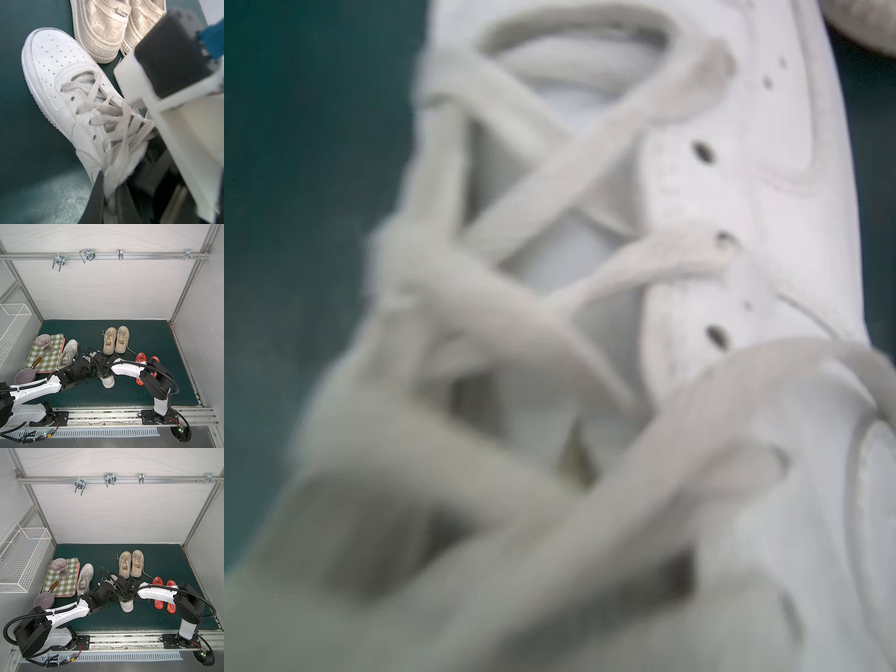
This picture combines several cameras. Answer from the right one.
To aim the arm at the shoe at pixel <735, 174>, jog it 1 inch right and 3 inches up.
